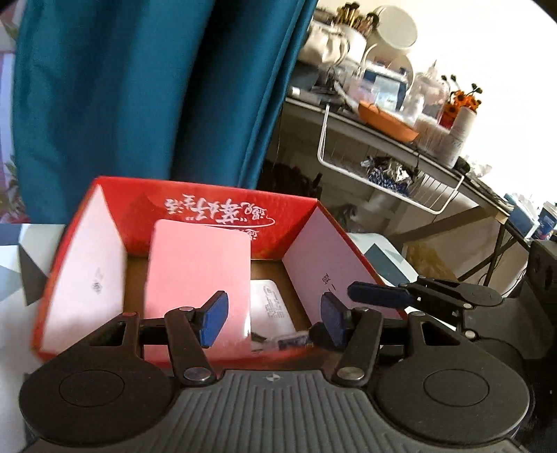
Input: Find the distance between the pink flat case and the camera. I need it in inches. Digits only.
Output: 9.9
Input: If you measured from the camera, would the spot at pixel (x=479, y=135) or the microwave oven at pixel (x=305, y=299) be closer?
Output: Not in this picture
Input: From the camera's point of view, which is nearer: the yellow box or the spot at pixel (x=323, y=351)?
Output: Can't see any yellow box
